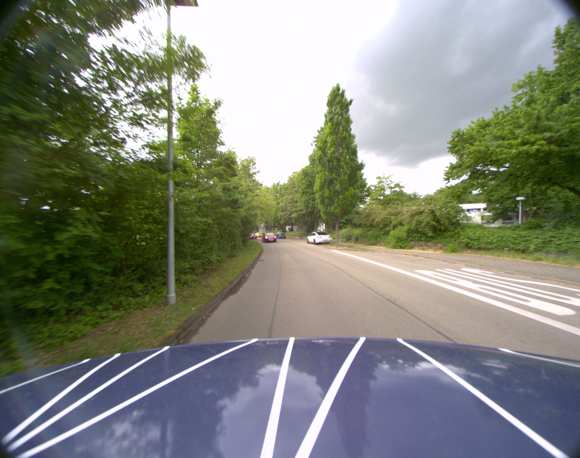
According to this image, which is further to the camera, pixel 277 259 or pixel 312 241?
pixel 312 241

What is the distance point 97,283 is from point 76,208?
1.53 meters

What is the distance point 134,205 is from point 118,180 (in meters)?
0.59

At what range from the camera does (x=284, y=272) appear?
28.8ft

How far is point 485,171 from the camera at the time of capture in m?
11.5

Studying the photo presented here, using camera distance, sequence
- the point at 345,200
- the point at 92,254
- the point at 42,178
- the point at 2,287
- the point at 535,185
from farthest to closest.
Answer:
1. the point at 345,200
2. the point at 535,185
3. the point at 92,254
4. the point at 2,287
5. the point at 42,178

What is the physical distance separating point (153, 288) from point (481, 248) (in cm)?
1409

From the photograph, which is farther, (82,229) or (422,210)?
(422,210)

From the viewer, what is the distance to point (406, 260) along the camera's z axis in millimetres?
10601

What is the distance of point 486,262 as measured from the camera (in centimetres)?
873

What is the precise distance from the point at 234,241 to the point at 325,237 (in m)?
11.8

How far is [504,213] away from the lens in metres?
50.1

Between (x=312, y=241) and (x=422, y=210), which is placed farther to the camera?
(x=312, y=241)

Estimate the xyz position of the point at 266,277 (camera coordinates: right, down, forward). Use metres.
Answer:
(-0.89, 1.87, 7.98)

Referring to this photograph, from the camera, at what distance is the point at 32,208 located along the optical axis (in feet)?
7.09

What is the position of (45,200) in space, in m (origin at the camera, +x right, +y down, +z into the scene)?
(-2.42, -0.28, 2.12)

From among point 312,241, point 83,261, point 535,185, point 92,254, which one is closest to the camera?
point 83,261

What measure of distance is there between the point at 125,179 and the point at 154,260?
8.24 feet

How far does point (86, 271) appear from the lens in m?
3.19

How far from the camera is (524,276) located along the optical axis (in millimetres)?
6291

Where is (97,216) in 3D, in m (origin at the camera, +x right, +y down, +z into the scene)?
(-2.79, -0.17, 3.08)

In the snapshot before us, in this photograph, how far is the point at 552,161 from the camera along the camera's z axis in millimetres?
7706

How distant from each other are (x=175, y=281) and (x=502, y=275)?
9.90m
